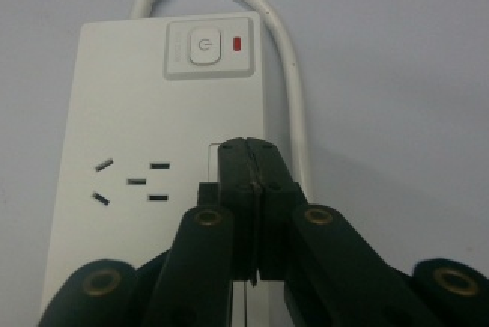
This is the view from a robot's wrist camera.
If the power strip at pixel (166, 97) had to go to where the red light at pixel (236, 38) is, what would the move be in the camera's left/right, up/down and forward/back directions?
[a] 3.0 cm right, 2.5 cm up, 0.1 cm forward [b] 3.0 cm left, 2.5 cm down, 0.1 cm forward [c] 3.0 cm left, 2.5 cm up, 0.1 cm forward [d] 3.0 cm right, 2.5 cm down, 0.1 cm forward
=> [a]
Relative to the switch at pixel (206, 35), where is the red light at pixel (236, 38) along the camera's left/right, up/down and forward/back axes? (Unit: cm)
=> 1.3 cm right, 0.2 cm down, 0.2 cm back
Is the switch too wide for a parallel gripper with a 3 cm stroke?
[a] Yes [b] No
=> [b]
